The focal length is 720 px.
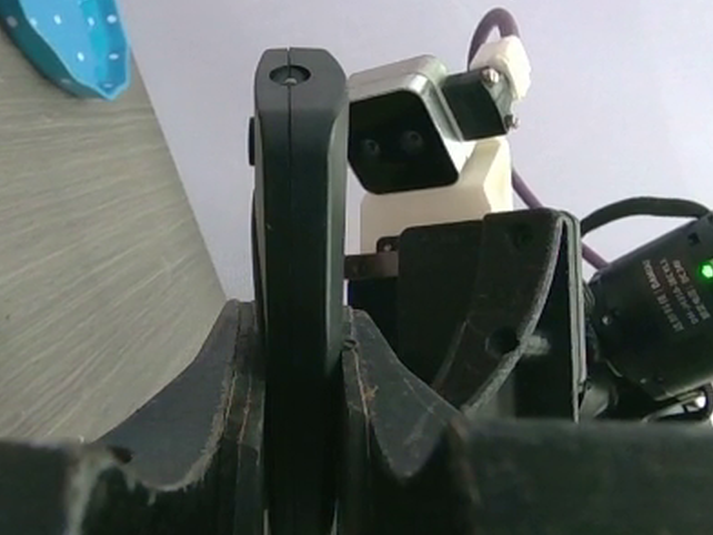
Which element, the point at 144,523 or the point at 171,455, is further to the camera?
the point at 171,455

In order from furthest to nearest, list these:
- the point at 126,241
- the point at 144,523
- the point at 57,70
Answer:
1. the point at 126,241
2. the point at 57,70
3. the point at 144,523

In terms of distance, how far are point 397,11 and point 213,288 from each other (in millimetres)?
342

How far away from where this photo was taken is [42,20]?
1.653 feet

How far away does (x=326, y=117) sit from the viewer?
0.088m

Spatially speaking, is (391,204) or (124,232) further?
(124,232)

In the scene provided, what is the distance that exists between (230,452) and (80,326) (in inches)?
15.84

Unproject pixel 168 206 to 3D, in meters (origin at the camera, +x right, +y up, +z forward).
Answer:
(-0.179, 0.058, 0.667)

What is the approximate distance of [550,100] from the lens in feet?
2.451

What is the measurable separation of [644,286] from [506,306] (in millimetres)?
98

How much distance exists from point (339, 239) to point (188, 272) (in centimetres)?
59.0

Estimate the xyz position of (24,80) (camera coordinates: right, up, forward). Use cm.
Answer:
(-22.5, 12.7, 46.7)

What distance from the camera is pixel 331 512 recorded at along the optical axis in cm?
12.0

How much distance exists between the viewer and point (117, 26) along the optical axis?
2.014 feet

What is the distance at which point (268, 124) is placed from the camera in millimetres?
87

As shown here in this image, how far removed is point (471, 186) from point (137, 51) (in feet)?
1.951

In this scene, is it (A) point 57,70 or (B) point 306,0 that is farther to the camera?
(B) point 306,0

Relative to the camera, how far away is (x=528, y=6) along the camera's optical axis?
0.727 meters

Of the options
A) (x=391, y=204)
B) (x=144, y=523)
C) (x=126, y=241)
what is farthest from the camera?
(x=126, y=241)

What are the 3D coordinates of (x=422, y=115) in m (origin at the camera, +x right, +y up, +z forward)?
(0.022, 0.050, 0.235)

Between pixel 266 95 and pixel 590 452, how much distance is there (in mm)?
66

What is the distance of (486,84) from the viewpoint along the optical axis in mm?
233

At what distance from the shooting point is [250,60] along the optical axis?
2.427 ft
